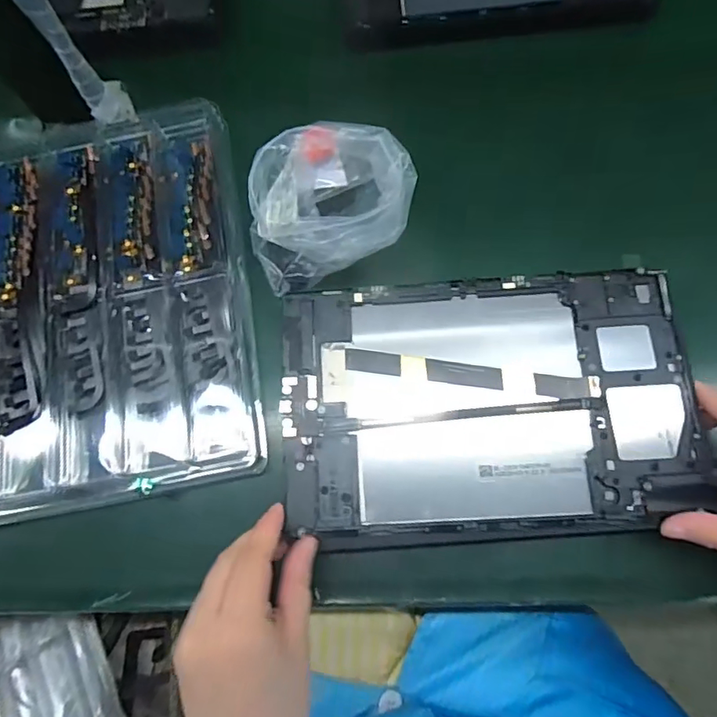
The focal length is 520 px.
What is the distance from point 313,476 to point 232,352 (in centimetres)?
10.1

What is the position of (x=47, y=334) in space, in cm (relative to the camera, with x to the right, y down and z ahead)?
(-21.0, -1.7, 35.1)

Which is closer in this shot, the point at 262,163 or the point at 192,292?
the point at 262,163

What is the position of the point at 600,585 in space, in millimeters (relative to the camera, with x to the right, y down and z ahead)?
(146, 137, 318)

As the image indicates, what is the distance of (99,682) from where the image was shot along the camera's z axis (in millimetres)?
546

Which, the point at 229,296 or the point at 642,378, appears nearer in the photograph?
the point at 642,378

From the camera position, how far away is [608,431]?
304 mm

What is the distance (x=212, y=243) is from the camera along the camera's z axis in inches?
14.44

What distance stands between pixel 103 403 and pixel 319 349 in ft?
0.490

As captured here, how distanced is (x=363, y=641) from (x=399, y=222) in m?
0.327

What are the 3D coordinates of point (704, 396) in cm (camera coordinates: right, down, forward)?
(20.1, 2.2, 30.2)

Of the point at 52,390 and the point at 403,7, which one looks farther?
the point at 403,7

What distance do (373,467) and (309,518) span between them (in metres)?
0.047

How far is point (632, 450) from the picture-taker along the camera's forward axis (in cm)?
30.1

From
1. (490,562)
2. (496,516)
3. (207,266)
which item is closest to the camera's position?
(496,516)

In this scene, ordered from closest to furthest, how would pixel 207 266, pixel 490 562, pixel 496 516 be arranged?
pixel 496 516 < pixel 490 562 < pixel 207 266

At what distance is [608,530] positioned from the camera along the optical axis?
0.295 metres

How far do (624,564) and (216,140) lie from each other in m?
0.400

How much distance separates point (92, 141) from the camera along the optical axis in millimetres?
387

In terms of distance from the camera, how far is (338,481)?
1.005 ft

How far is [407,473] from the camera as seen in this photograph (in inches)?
12.10

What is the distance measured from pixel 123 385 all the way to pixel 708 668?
3.521ft

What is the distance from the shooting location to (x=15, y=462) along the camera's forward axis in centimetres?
33.6
